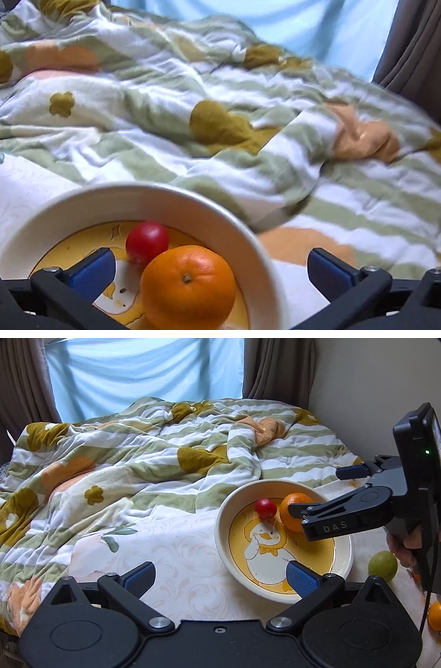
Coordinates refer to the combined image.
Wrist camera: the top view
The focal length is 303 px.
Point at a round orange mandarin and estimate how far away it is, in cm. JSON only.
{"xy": [189, 290], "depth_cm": 15.6}
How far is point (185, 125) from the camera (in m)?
0.594
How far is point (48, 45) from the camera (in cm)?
69.5
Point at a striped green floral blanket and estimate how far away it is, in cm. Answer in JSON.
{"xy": [164, 113], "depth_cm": 60.4}
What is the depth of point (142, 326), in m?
0.176
